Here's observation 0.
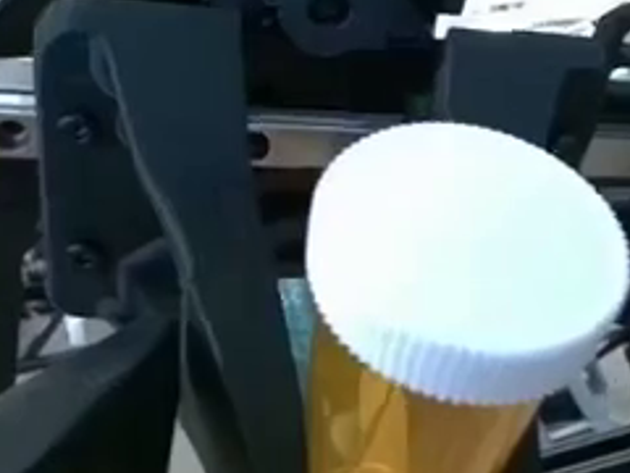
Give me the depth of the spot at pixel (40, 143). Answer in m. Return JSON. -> {"answer_m": 0.144}
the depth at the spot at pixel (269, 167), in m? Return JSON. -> {"answer_m": 0.146}
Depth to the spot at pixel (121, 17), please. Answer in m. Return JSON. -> {"answer_m": 0.133}
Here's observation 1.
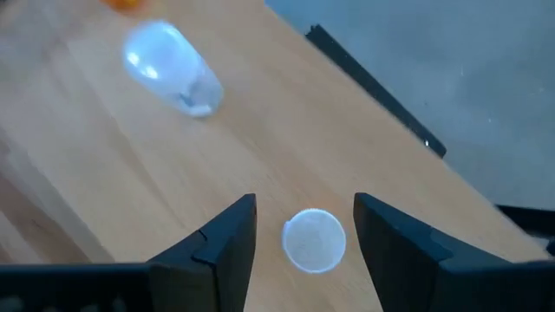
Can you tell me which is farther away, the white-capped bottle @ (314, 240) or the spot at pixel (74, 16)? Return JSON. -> {"answer": "spot at pixel (74, 16)"}
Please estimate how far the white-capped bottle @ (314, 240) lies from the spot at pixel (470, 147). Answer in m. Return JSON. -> {"answer_m": 0.622}
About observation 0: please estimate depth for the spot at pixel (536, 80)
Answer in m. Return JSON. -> {"answer_m": 0.148}
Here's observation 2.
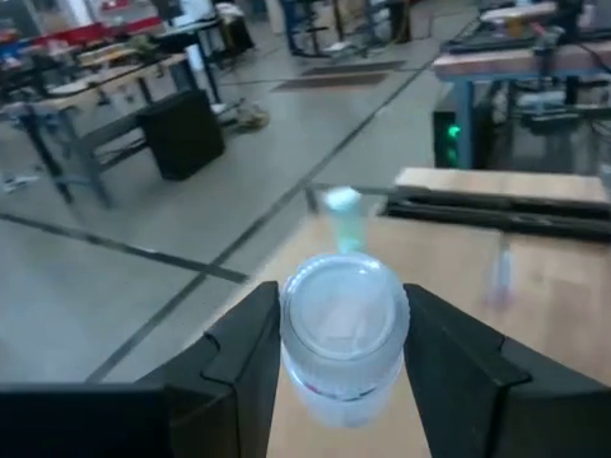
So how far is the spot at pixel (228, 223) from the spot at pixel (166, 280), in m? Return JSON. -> {"answer_m": 0.556}
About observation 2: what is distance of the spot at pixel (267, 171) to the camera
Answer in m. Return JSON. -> {"answer_m": 3.147}
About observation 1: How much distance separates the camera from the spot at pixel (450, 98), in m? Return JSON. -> {"answer_m": 0.652}
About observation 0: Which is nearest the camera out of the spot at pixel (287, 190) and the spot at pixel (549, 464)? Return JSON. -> {"answer": "spot at pixel (287, 190)"}
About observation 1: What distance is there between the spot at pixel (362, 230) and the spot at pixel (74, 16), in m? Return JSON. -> {"answer_m": 0.240}
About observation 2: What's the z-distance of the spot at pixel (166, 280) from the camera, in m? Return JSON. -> {"answer_m": 2.214}
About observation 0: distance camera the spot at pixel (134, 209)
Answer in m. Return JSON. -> {"answer_m": 0.150}
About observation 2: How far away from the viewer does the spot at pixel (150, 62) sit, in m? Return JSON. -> {"answer_m": 3.545}
